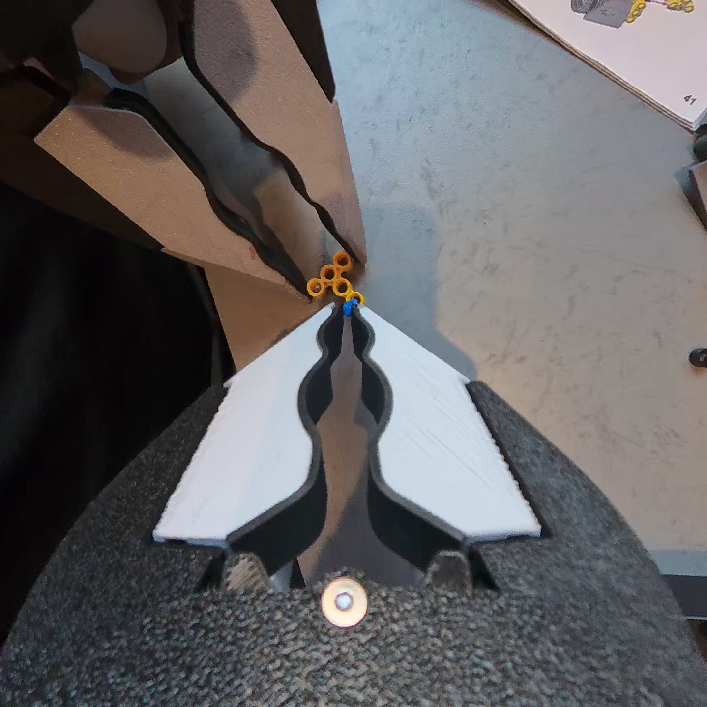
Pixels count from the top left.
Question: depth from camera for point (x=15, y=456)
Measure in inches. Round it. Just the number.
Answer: 7

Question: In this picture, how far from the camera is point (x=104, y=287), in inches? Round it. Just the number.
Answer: 9

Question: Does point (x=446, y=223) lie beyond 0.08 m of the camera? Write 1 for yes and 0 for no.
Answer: 1

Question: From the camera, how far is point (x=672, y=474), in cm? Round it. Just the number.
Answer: 16

